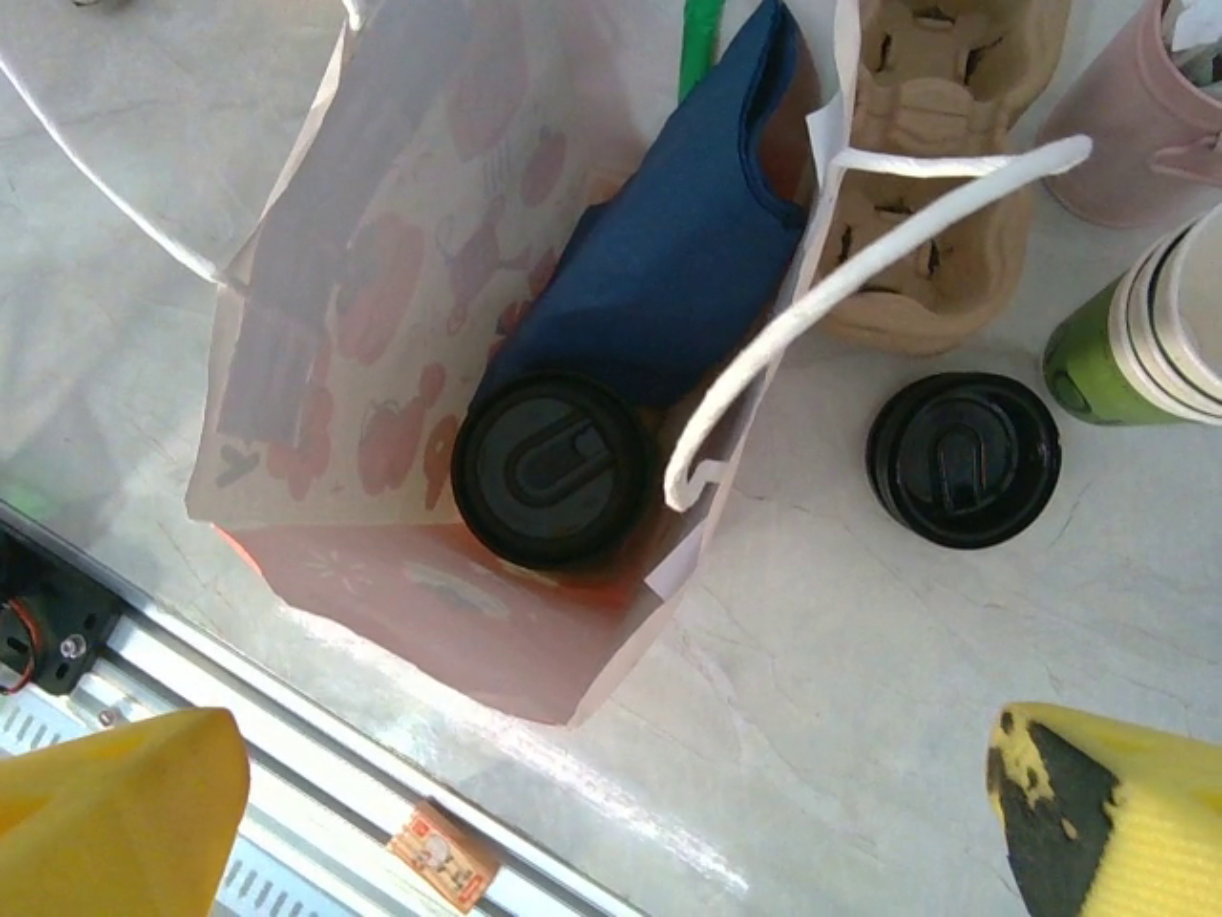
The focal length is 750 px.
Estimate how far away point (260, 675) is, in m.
0.457
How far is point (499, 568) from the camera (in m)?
0.318
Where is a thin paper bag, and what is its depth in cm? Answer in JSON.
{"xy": [363, 287], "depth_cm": 24.9}
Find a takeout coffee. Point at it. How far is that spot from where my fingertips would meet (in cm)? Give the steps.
Where the fingertips would meet: pixel (614, 744), depth ≈ 9.3 cm
Takeout coffee: pixel (554, 469), depth ≈ 32.1 cm
Ahead = object depth − fingertip depth = 32.1 − 9.3 = 22.8 cm
Right of the fingertips ≈ -2.2 cm
Down from the fingertips ≈ -3.2 cm
Distance = √(ahead² + right² + down²) = √(22.8² + (-2.2)² + (-3.2)²) = 23.1 cm
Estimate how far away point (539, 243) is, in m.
0.366
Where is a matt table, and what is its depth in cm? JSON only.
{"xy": [841, 650], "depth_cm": 42.0}
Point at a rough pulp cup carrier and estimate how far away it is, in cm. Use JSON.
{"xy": [934, 111], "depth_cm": 35.6}
